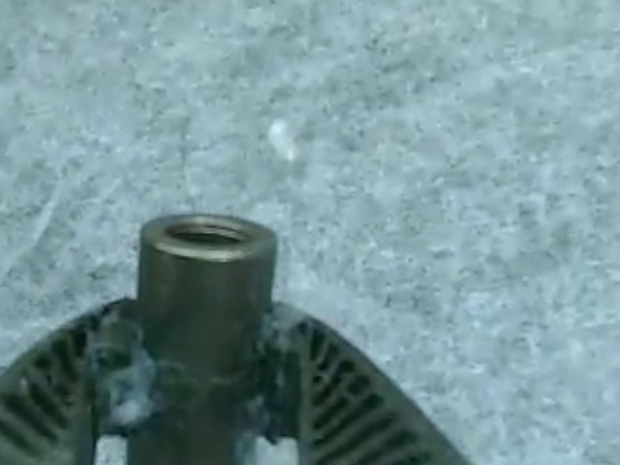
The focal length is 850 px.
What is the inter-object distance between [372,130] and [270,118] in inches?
0.86

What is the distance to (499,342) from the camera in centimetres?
17.4

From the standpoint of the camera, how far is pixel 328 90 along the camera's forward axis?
7.16 inches

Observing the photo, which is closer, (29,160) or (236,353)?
(236,353)

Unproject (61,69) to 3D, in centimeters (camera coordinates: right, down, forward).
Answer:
(-5.6, -3.6, 18.6)

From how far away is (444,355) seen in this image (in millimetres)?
174

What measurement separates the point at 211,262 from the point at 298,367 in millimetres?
19

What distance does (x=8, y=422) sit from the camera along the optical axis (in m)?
0.096

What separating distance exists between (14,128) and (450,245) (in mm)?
98

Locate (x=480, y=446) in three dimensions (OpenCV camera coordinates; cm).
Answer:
(3.3, 4.1, 17.2)

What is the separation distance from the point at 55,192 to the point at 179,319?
0.287 feet

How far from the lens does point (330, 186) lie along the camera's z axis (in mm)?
180

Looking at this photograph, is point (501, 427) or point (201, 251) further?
point (501, 427)

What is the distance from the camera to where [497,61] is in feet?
0.592

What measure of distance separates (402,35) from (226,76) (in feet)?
0.128

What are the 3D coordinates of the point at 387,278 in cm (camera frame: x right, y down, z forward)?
(1.6, 0.9, 17.7)

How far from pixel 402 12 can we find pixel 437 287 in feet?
0.193

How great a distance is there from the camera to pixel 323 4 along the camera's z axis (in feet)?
0.604

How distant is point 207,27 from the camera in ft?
0.607

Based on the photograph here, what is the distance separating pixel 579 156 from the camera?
0.177m

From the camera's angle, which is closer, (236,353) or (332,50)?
(236,353)
